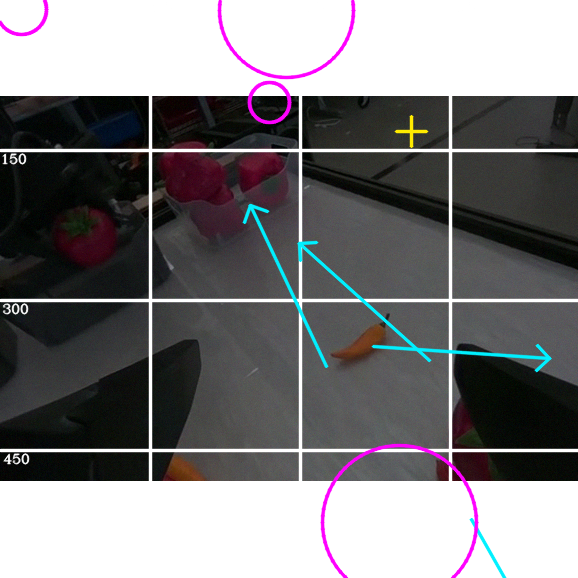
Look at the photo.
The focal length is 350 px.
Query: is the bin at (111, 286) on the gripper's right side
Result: No
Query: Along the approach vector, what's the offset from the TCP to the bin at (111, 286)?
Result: 309 millimeters along the approach axis.
